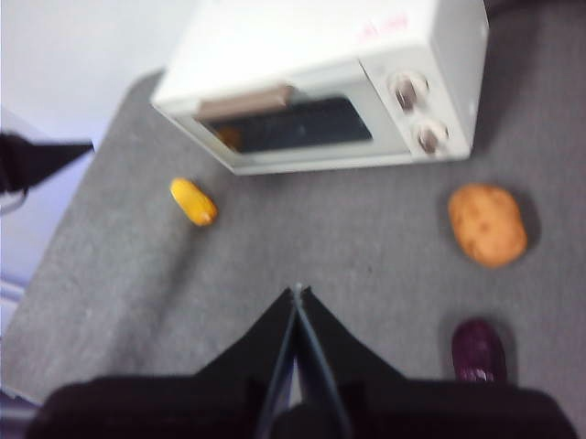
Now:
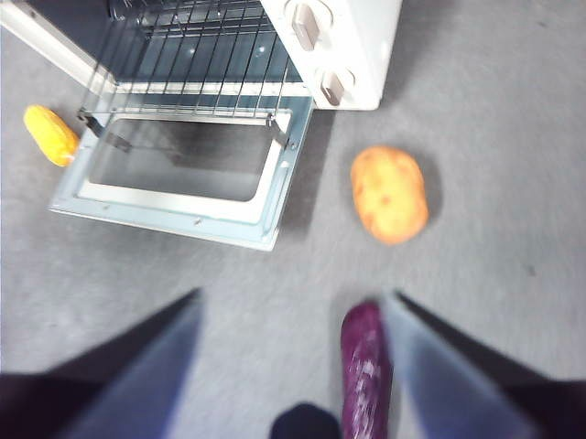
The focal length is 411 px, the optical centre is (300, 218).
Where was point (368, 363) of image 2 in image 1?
[480, 371]
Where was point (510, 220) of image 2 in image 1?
out of view
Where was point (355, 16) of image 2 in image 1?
[446, 79]
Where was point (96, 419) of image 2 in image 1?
on the gripper
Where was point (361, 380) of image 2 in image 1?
hidden
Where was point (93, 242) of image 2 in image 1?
[225, 283]
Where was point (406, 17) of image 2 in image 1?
[488, 82]
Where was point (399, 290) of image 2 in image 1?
[505, 309]
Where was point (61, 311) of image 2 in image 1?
[198, 341]
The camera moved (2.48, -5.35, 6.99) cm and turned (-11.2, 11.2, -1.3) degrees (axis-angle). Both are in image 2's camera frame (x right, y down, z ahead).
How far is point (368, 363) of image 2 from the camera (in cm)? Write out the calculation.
Same point in image 1: (480, 371)
Lens distortion: small
With the camera's turn undone = (480, 371) rotated by (11.2, -11.2, 1.3) degrees = (382, 281)
Shift in y = 281 - 363 = -82 px
Pixels from centre = 281 - 218 = 63 px
Depth = (focal length * move down - pixels from centre * move ahead) / shift = (411 * (-5.35) - 63 * 6.99) / (-82) = (-2198.85 - 440.37) / (-82) = -2639.22 / (-82) = 32.2 cm
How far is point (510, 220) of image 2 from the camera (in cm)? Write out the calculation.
Same point in image 1: out of view, so can't triangulate
Depth by eye ~ 36.0 cm
